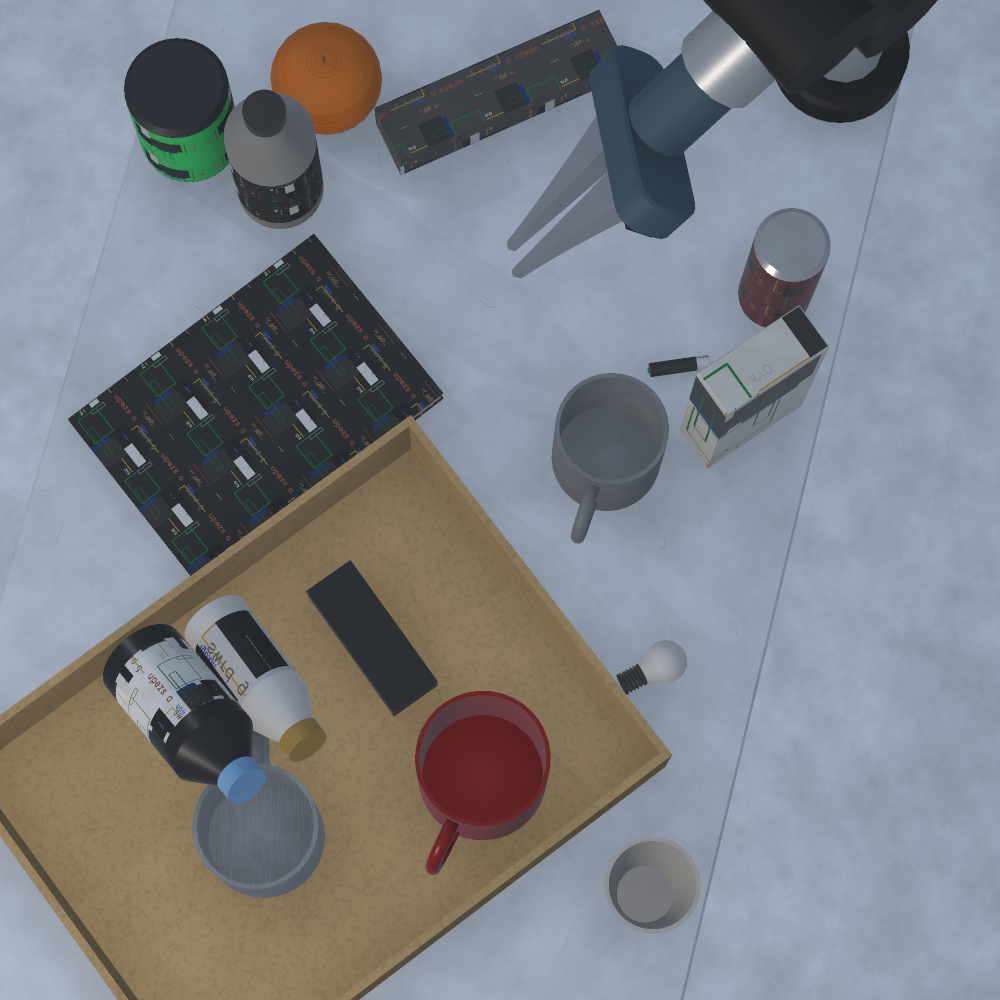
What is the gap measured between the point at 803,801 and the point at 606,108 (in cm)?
100.8

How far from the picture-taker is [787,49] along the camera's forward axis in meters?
1.731

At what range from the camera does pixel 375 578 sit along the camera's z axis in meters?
2.087

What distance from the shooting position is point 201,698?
1935mm

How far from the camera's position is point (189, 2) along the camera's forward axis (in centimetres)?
217.7

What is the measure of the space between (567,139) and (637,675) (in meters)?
0.408

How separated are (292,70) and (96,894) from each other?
0.605 m

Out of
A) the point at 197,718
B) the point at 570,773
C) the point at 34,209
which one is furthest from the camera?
the point at 34,209

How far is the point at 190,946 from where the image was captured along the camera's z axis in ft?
6.671

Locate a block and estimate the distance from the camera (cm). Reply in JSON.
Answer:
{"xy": [372, 638], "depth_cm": 205.2}

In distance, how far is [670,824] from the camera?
205.6 cm

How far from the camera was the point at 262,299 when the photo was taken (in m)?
2.114

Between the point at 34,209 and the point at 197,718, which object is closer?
the point at 197,718

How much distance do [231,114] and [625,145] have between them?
13.29 inches

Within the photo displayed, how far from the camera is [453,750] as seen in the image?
6.754 feet

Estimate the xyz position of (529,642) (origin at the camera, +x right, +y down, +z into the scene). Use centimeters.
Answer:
(2.1, 10.2, 207.9)

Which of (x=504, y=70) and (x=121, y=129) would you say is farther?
(x=121, y=129)

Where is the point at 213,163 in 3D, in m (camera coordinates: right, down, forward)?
(-0.209, -0.246, 2.121)
